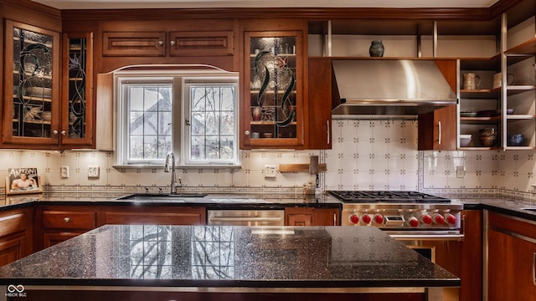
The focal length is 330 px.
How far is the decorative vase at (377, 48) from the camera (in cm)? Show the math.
Endpoints: (376, 39), (376, 57)
True size ≈ 15.6 cm
Size in the image = 57 − 39 = 18 px
Distance from the camera = focal length × true size ÷ size in the image = 330 × 15.6 ÷ 18 = 286.0 cm
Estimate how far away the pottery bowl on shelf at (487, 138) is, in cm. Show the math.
Endpoints: (488, 127), (488, 147)
True size ≈ 17.2 cm
Size in the image = 147 − 127 = 20 px
Distance from the camera = focal length × true size ÷ size in the image = 330 × 17.2 ÷ 20 = 283.8 cm
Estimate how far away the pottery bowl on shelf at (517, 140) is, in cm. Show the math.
Endpoints: (507, 139), (525, 139)
True size ≈ 14.7 cm
Size in the image = 525 − 507 = 18 px
Distance from the camera = focal length × true size ÷ size in the image = 330 × 14.7 ÷ 18 = 269.5 cm
